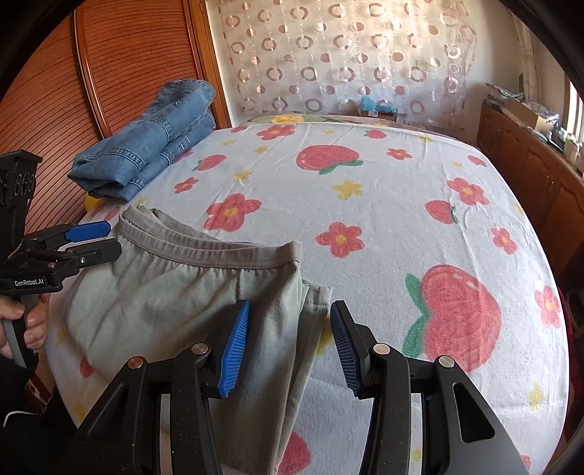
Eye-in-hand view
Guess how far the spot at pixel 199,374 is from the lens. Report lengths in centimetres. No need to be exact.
approx. 7 cm

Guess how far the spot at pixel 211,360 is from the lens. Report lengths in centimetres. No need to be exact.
approx. 7 cm

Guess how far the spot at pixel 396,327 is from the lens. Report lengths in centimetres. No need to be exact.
approx. 12 cm

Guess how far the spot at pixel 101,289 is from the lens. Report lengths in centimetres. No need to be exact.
approx. 14 cm

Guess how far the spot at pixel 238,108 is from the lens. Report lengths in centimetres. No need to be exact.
approx. 190 cm

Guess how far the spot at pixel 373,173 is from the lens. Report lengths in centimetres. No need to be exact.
approx. 22 cm

